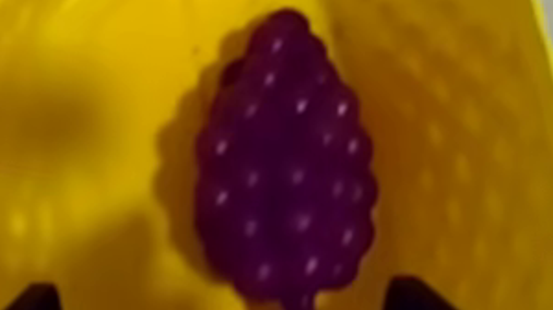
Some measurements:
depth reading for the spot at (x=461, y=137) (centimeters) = 25.2
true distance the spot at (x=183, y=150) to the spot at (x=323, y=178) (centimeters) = 7.4
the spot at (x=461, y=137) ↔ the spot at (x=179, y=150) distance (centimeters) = 11.8
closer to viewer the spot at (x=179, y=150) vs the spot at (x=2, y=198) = spot at (x=2, y=198)
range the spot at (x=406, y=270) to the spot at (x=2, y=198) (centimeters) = 15.5
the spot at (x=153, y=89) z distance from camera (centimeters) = 30.3
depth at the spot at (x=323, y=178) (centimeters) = 25.2
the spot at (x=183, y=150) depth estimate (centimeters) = 30.0
